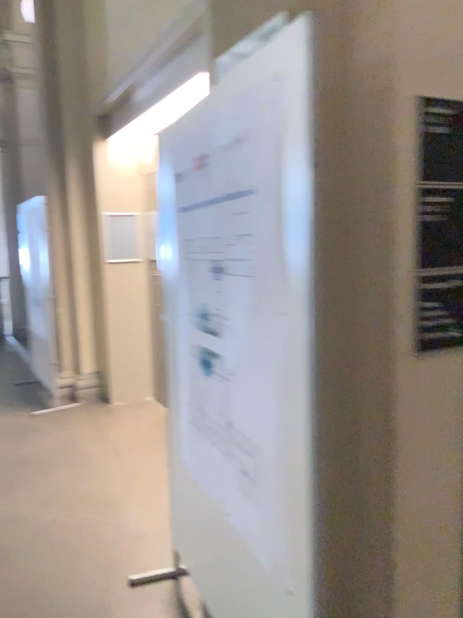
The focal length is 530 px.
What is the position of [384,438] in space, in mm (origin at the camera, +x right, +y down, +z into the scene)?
(411, 348, 1419)

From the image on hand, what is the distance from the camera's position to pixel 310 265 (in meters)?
1.11

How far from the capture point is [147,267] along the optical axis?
494 centimetres

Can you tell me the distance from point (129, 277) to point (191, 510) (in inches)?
123

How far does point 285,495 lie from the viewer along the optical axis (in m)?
1.28

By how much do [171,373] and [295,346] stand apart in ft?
3.73

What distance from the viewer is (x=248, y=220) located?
4.53ft

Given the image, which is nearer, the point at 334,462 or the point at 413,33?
the point at 413,33

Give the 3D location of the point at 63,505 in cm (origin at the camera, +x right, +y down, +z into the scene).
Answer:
(-97, 113, 305)

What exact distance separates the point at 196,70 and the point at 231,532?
2.44 metres

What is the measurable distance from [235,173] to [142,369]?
3785 mm

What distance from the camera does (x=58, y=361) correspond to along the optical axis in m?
4.93

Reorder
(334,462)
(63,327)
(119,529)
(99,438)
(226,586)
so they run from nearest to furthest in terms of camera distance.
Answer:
(334,462), (226,586), (119,529), (99,438), (63,327)

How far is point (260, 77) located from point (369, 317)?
673 millimetres

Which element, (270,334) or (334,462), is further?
(334,462)

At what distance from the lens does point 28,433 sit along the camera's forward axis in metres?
4.25

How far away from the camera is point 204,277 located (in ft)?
5.73

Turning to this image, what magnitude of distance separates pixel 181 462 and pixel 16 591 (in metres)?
0.96

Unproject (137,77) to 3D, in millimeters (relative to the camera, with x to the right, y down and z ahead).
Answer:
(-648, -1589, 3605)

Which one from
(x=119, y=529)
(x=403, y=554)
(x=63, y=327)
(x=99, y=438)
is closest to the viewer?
(x=403, y=554)

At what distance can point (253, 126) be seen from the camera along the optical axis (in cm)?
131

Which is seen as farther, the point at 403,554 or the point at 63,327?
the point at 63,327

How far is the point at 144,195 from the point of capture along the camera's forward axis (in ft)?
15.9
